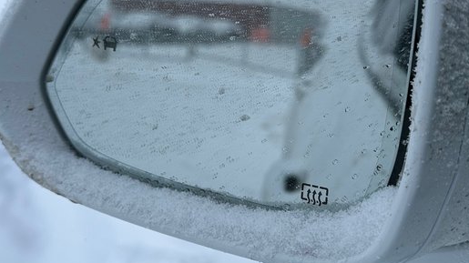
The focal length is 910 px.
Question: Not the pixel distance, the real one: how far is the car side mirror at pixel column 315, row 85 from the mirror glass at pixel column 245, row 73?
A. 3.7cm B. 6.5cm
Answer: A

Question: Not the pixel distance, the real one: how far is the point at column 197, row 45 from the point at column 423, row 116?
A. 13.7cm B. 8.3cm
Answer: A

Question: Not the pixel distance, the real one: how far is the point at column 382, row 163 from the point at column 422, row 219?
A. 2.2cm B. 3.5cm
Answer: B

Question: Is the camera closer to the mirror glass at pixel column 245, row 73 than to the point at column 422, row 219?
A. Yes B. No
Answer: B

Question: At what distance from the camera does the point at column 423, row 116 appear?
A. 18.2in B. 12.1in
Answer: B

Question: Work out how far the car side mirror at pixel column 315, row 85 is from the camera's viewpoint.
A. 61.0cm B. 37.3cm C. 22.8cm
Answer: B

